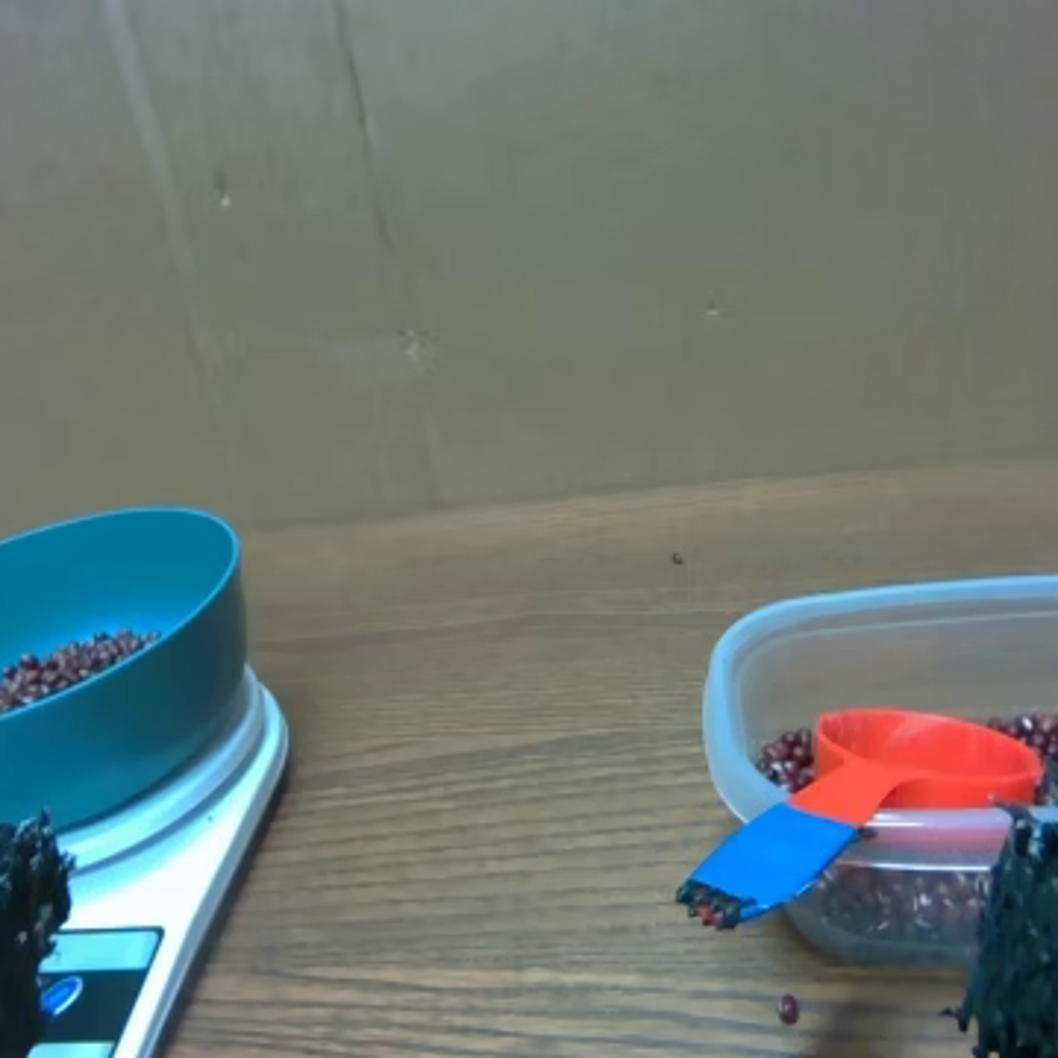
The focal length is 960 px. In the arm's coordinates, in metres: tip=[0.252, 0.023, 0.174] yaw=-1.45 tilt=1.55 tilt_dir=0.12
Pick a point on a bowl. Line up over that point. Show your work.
Bowl: at (24, 662)
Going straight down, the gripper lands: below the image
Offset right in the image ≈ -0.256 m
Offset up in the image ≈ 0.289 m
Image right, in the arm's axes = (cos(yaw), sin(yaw)) = (cos(-1.45), sin(-1.45)) = (0.121, -0.993)
Image up, in the arm's axes = (-sin(yaw), cos(yaw)) = (0.993, 0.121)
Move = offset right × image right + offset up × image up = -0.256 × (0.121, -0.993) + 0.289 × (0.993, 0.121) = (0.256, 0.289) m
New position = tip + move = (0.252, 0.023) + (0.256, 0.289) = (0.508, 0.312) m
Length of the move = √(0.256² + 0.289²) = 0.386 m
Lined up already (within 0.02 m)? 0.386 ≥ 0.02, so no
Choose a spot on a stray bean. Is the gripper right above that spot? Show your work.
Stray bean: at (789, 1009)
Going straight down, the gripper lands: below the image
Offset right in the image ≈ 0.047 m
Offset up in the image ≈ 0.117 m
Image right, in the arm's axes = (cos(yaw), sin(yaw)) = (cos(-1.45), sin(-1.45)) = (0.121, -0.993)
Image up, in the arm's axes = (-sin(yaw), cos(yaw)) = (0.993, 0.121)
Move = offset right × image right + offset up × image up = 0.047 × (0.121, -0.993) + 0.117 × (0.993, 0.121) = (0.122, -0.033) m
New position = tip + move = (0.252, 0.023) + (0.122, -0.033) = (0.374, -0.010) m
Length of the move = √(0.122² + (-0.033)²) = 0.126 m
Lined up (within 0.02 m)? 0.126 ≥ 0.02, so no
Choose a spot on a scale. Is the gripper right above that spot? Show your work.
Scale: at (171, 856)
Going straight down, the gripper lands: below the image
Offset right in the image ≈ -0.159 m
Offset up in the image ≈ 0.186 m
Image right, in the arm's axes = (cos(yaw), sin(yaw)) = (cos(-1.45), sin(-1.45)) = (0.121, -0.993)
Image up, in the arm's axes = (-sin(yaw), cos(yaw)) = (0.993, 0.121)
Move = offset right × image right + offset up × image up = -0.159 × (0.121, -0.993) + 0.186 × (0.993, 0.121) = (0.165, 0.180) m
New position = tip + move = (0.252, 0.023) + (0.165, 0.180) = (0.417, 0.203) m
Length of the move = √(0.165² + 0.180²) = 0.244 m
Lined up (within 0.02 m)? 0.244 ≥ 0.02, so no
